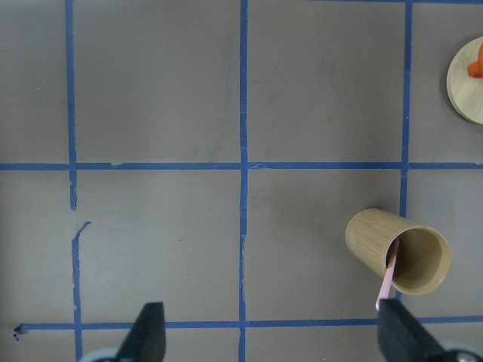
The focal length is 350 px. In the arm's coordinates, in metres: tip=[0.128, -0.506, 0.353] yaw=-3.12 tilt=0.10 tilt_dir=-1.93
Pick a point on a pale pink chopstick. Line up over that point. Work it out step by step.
Pale pink chopstick: at (385, 290)
Where the gripper would land: (243, 216)
Error right in the picture: about 0.132 m
Error up in the picture: about -0.055 m
Picture right, in the arm's axes = (cos(yaw), sin(yaw)) = (cos(-3.12), sin(-3.12)) = (-1.000, -0.022)
Picture up, in the arm's axes = (-sin(yaw), cos(yaw)) = (0.022, -1.000)
Move = error right * picture right + error up * picture up = 0.132 * (-1.000, -0.022) + (-0.055) * (0.022, -1.000) = (-0.133, 0.052) m
New position = tip + move = (0.128, -0.506) + (-0.133, 0.052) = (-0.005, -0.454) m
Distance to move = sqrt((-0.133)^2 + 0.052^2) = 0.143 m
Lined up to begin with (within 0.02 m)? 0.143 >= 0.02, so no
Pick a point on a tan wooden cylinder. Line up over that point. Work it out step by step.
Tan wooden cylinder: at (423, 262)
Where the gripper would land: (243, 216)
Error right in the picture: about 0.220 m
Error up in the picture: about -0.052 m
Picture right, in the arm's axes = (cos(yaw), sin(yaw)) = (cos(-3.12), sin(-3.12)) = (-1.000, -0.022)
Picture up, in the arm's axes = (-sin(yaw), cos(yaw)) = (0.022, -1.000)
Move = error right * picture right + error up * picture up = 0.220 * (-1.000, -0.022) + (-0.052) * (0.022, -1.000) = (-0.221, 0.047) m
New position = tip + move = (0.128, -0.506) + (-0.221, 0.047) = (-0.093, -0.459) m
Distance to move = sqrt((-0.221)^2 + 0.047^2) = 0.226 m
Lined up to begin with (within 0.02 m)? 0.226 >= 0.02, so no
